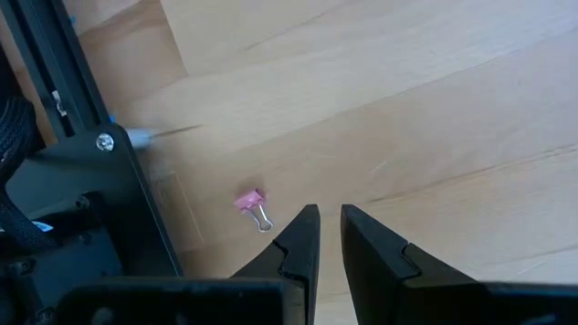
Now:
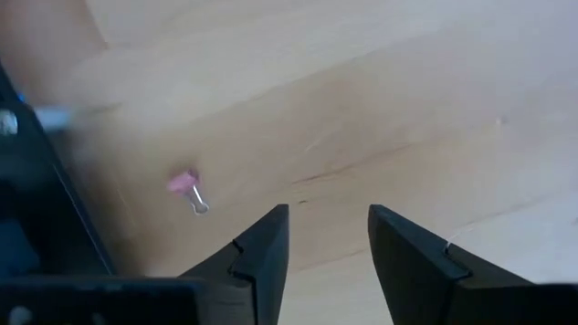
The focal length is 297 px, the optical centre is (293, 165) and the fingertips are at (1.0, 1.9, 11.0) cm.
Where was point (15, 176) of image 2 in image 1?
[106, 188]
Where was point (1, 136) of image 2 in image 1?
[98, 152]
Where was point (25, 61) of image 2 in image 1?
[119, 87]
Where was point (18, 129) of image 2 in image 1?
[113, 146]
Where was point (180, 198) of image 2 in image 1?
[246, 216]
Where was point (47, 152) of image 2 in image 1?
[134, 167]
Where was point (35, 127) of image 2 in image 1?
[126, 144]
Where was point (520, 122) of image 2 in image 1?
out of view
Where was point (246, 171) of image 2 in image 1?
[310, 192]
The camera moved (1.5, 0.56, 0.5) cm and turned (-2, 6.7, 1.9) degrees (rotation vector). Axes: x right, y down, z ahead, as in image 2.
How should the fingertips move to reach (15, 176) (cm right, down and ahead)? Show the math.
Same point in image 1: (106, 188)
Lens distortion: small
With the camera's turn undone = (106, 188) rotated by (2, -6.7, -1.9) degrees = (55, 186)
Shift in x = 55 - 15 = 40 px
Pixels from centre = 55 - 293 = -238 px
Depth = (focal length × move right - pixels from centre × move ahead) / shift = (297 × 1.5 - (-238) × 0.5) / 40 = (445.5 - (-119)) / 40 = 564.5 / 40 = 14.1 cm
Right of the camera ≈ -13.4 cm
Down from the camera ≈ 0.5 cm
Offset = (right, down, depth) - fingertips = (-13.4, 0.5, 14.1) - (1.0, 1.9, 11.0) = (-14.4, -1.4, 3.1) cm
If I closed now, would that point be between the fingertips? no
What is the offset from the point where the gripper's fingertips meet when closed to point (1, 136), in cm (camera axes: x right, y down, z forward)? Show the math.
Same point in image 1: (98, 152)
Lens distortion: small
With the camera's turn undone = (98, 152) rotated by (2, -6.7, -1.9) degrees = (43, 148)
Shift in x = 43 - 1 = 42 px
Pixels from centre = 43 - 293 = -250 px
Depth = (focal length × move right - pixels from centre × move ahead) / shift = (297 × 1.5 - (-250) × 0.5) / 42 = (445.5 - (-125)) / 42 = 570.5 / 42 = 13.6 cm
Right of the camera ≈ -13.6 cm
Down from the camera ≈ -1.3 cm
Offset = (right, down, depth) - fingertips = (-13.6, -1.3, 13.6) - (1.0, 1.9, 11.0) = (-14.6, -3.2, 2.6) cm
If I closed now, would that point be between the fingertips? no
